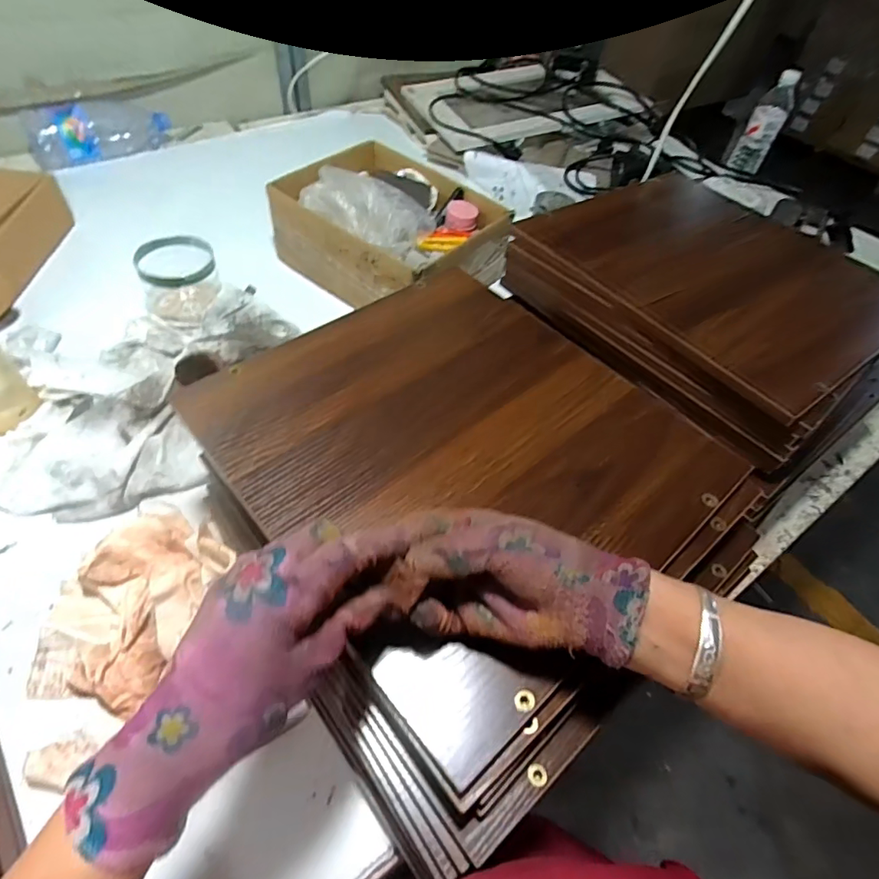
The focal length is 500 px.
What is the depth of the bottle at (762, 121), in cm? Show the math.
Endpoints: (795, 68), (735, 172)
Real size ≈ 28.3 cm
Apparent size = √((795 − 735)² + (172 − 68)²) = 120 px
Depth = focal length × real size / apparent size = 500 × 28.3 / 120 = 117.9 cm
